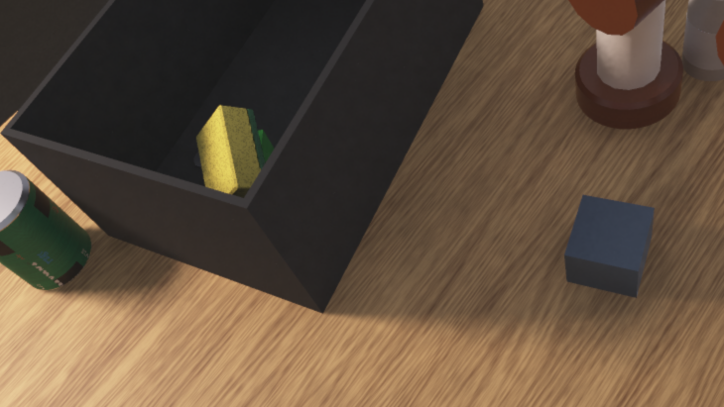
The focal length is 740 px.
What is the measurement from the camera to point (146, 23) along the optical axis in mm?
720

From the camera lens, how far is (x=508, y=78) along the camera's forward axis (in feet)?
2.387

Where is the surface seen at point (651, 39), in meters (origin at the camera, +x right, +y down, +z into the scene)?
(0.232, -0.132, 0.594)

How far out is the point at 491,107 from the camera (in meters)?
0.713

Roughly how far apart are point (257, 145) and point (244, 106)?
14.6 cm

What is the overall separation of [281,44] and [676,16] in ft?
1.364

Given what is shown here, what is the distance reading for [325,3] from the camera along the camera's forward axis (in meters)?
0.859

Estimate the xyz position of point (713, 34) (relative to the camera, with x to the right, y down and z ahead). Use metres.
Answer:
(0.293, -0.142, 0.618)

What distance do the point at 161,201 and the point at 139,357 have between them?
0.559 feet

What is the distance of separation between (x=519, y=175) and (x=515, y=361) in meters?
0.174

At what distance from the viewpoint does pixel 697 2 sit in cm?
61.5

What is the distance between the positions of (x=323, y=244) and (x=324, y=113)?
11.3 cm

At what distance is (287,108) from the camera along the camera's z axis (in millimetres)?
782

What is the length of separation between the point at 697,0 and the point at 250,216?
16.20 inches

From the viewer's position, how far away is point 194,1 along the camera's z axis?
771 mm

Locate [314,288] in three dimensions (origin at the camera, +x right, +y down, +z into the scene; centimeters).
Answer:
(-3.9, 7.1, 61.5)

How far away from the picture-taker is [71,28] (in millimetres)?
2296

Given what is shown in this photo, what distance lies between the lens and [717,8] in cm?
60.3
